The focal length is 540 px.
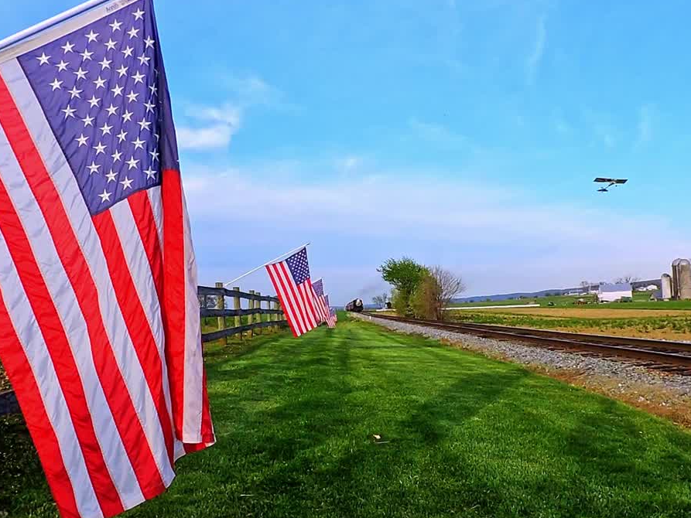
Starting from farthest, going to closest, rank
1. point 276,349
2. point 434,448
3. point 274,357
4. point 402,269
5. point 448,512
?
point 402,269 → point 276,349 → point 274,357 → point 434,448 → point 448,512

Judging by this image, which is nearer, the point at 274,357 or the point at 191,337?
the point at 191,337

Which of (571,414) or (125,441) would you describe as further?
(571,414)

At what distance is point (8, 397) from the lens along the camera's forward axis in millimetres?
4334

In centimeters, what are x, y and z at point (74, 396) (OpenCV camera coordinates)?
(-115, 59, 238)

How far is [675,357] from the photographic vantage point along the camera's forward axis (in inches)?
473

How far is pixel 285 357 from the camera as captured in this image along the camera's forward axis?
37.1 ft

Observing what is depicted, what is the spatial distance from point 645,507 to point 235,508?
279cm

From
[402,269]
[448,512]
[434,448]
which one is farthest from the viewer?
[402,269]

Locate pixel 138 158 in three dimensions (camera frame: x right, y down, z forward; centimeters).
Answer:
(-101, -49, 269)

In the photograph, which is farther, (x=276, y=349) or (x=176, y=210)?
(x=276, y=349)

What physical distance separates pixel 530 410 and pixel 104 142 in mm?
5902

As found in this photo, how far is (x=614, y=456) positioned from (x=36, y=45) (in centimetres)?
523

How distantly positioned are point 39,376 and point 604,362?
12.9 m

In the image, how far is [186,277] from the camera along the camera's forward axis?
9.06 ft

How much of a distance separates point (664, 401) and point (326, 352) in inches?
289

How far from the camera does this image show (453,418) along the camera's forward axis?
618 centimetres

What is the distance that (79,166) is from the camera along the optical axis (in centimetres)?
256

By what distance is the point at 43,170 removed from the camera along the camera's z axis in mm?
2455

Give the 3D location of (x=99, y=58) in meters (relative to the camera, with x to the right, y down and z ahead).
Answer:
(-1.16, -0.95, 2.63)

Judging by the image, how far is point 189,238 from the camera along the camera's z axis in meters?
2.80

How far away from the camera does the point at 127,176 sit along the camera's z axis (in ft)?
8.70

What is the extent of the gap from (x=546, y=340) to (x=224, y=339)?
11.6 m
